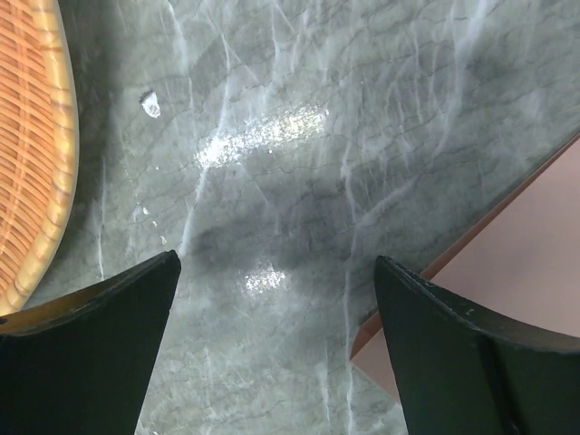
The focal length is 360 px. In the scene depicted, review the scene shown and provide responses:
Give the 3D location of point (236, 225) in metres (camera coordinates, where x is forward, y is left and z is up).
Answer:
(0.160, 0.023, -0.002)

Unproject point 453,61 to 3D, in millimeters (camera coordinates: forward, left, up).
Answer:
(128, -60, 58)

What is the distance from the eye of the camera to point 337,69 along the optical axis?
5.35 inches

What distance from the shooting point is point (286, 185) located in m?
0.151

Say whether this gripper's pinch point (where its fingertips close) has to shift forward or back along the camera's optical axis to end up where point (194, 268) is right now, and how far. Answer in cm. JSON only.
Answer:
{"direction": "forward", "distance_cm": 2.1}

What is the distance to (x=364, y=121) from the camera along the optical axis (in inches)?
5.47

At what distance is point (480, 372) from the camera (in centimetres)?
6.7

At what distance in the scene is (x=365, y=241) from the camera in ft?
0.498

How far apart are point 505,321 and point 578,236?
8.9 centimetres

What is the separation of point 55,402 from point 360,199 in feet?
0.386

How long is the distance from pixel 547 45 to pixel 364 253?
3.90 inches

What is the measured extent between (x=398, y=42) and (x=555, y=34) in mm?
52

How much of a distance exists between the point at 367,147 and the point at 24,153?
5.90 inches

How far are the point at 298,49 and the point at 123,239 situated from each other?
0.391ft

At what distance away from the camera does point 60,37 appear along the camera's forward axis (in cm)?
12.3

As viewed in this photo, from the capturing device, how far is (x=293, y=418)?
0.602ft

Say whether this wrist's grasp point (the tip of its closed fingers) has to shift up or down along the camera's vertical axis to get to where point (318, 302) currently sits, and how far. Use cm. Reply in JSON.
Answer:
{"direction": "down", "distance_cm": 2.0}

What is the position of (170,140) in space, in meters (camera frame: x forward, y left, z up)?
(0.155, 0.052, 0.035)

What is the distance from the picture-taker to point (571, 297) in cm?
14.5

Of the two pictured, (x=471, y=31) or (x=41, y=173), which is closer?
(x=471, y=31)

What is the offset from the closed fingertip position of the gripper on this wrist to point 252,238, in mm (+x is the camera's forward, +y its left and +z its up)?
(12, 11, 9)

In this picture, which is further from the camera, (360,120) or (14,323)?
(360,120)

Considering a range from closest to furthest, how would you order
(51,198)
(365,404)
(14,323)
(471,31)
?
(14,323) < (471,31) < (51,198) < (365,404)

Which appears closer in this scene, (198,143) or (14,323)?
(14,323)

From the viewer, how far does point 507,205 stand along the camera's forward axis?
13.5 centimetres

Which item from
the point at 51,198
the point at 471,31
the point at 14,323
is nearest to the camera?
the point at 14,323

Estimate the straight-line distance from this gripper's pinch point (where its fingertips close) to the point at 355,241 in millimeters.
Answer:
36
